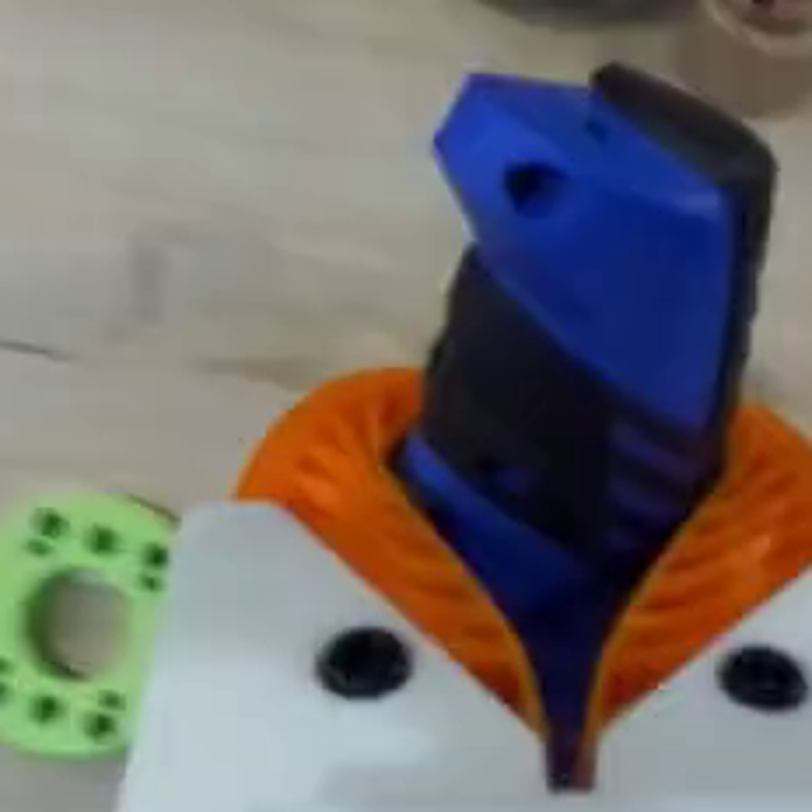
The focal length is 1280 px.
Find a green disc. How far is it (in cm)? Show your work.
Location: (71, 537)
Edge pixels: (22, 747), (74, 490)
Size in pixels = √((74 - 22)² + (747 - 490)²) = 262 px
Real size ≈ 8.5 cm
Depth = focal length · real size / size in pixels = 1280 · 8.5 / 262 = 41.5 cm
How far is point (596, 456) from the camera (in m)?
0.161
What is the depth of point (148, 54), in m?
0.497
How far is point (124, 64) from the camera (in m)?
0.496
